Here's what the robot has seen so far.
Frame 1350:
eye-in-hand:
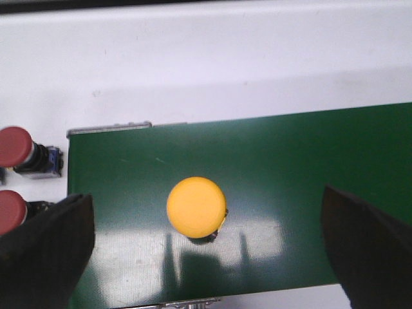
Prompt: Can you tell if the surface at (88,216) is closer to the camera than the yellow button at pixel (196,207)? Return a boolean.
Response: True

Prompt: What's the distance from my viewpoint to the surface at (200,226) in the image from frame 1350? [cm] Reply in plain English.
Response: Approximately 18.2 cm.

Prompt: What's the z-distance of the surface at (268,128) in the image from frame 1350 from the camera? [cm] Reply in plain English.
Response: That's 28.9 cm.

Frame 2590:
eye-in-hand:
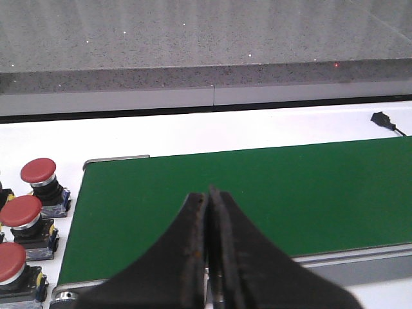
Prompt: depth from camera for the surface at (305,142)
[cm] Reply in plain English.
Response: Roughly 52.1 cm from the viewpoint.

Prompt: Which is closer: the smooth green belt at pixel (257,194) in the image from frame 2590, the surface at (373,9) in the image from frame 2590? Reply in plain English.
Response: The smooth green belt at pixel (257,194) in the image from frame 2590 is nearer.

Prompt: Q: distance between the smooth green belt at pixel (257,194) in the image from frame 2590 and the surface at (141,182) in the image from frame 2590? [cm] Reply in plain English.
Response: Roughly 13.1 cm.

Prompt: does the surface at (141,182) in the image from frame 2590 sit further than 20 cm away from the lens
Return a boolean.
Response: True

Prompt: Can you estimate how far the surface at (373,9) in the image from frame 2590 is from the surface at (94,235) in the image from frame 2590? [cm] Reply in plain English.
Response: They're about 76.5 cm apart.

